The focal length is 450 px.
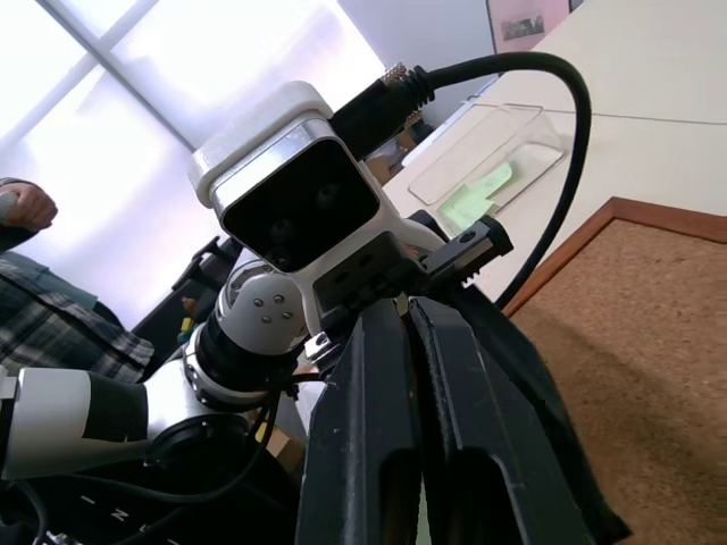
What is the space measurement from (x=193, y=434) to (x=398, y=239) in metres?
0.211

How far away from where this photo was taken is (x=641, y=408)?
213 mm

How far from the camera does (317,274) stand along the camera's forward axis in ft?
0.491

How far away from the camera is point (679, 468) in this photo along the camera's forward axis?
186 mm

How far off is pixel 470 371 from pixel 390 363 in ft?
0.040

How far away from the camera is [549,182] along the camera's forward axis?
16.41 inches

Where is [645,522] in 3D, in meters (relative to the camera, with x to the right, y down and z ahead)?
(0.117, 0.101, 0.181)

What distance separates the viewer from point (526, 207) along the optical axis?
1.359 feet

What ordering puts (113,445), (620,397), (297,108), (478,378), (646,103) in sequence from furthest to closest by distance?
(646,103), (113,445), (620,397), (297,108), (478,378)

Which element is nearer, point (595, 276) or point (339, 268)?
point (339, 268)

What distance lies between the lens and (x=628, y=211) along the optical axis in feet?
1.002

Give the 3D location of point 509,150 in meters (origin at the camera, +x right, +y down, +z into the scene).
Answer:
(0.156, -0.128, 0.460)

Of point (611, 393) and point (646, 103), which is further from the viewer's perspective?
point (646, 103)

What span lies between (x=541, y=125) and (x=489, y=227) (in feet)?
1.137

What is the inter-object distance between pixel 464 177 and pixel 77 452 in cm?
41.0

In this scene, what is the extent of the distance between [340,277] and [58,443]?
22.2 centimetres

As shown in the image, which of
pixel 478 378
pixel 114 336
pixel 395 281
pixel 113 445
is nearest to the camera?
pixel 478 378

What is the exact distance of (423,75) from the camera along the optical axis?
12.8 centimetres

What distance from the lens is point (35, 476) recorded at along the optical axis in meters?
0.260

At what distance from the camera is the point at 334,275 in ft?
0.493

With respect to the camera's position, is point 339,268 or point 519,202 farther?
point 519,202

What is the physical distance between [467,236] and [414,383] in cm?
9.9

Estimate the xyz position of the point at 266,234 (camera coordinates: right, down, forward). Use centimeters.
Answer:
(-2.7, -1.2, 13.0)
